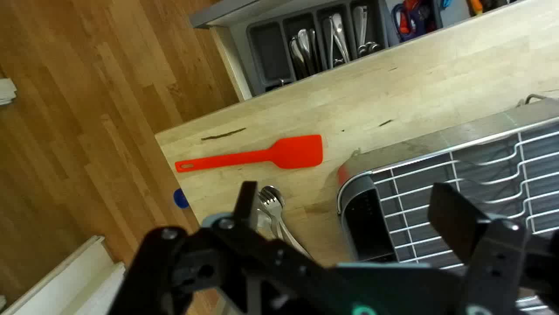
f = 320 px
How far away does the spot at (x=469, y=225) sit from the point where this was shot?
0.4 ft.
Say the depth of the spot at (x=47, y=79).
5.0 ft.
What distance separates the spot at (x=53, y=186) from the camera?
5.7 ft.
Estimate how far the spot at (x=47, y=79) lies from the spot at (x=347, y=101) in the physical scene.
5.3 ft.
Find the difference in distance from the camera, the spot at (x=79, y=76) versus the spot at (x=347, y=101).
3.3 ft.
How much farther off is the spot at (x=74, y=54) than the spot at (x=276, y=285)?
4.5 ft.
